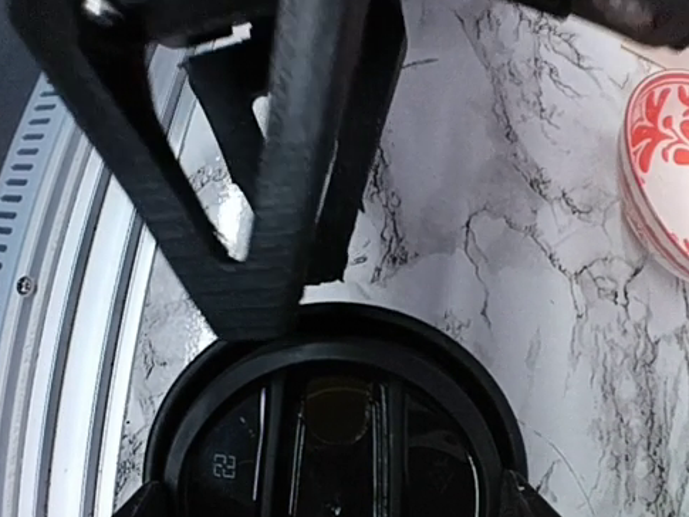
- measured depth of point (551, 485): 20 cm.
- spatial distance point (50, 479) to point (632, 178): 31 cm.
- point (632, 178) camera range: 18 cm.
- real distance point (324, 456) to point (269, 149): 6 cm.
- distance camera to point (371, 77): 13 cm.
